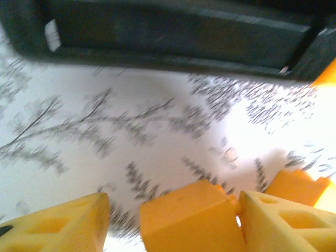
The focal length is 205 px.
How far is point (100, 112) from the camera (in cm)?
10.5
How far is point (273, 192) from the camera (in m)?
0.11
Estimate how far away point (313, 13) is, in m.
0.07
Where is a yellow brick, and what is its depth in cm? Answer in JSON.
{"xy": [195, 225], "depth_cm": 8.2}
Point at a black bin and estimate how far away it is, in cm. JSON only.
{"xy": [157, 31], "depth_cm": 7.1}
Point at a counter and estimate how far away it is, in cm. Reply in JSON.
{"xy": [157, 120], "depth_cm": 10.9}
